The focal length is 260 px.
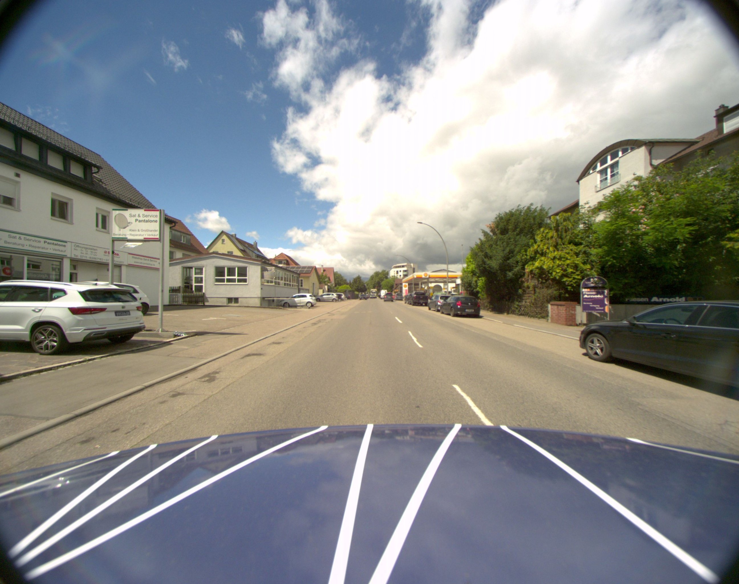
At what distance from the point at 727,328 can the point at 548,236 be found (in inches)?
458

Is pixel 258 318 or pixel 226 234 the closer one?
pixel 258 318

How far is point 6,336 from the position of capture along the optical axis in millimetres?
5599

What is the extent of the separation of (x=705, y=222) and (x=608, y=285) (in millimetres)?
4850

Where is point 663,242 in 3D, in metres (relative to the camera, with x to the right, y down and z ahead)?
(11.30, -2.02, 10.02)

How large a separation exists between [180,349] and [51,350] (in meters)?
2.41

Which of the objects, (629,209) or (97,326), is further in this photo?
(629,209)

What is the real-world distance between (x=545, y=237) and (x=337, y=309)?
61.4 feet

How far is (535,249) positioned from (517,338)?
6.83 meters

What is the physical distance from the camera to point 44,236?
12676 mm

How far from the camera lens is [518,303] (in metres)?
16.0

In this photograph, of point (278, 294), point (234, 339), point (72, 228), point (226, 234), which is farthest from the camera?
point (226, 234)

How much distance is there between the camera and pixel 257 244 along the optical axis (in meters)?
56.4

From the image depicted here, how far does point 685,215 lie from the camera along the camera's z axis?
408 inches

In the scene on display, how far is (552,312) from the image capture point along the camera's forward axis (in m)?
13.0

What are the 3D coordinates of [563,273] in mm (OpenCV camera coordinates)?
(9570, -1071, 12870)

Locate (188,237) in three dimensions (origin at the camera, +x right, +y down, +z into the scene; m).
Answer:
(-23.50, -7.40, 33.32)

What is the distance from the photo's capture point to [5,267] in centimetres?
1588

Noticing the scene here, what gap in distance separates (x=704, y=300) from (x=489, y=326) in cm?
983

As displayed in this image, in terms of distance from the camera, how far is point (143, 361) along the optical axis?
6.21 m

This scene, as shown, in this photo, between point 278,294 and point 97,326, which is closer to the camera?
point 97,326

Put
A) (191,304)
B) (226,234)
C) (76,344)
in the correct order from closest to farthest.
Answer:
(76,344) → (191,304) → (226,234)

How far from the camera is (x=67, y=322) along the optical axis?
5688 mm
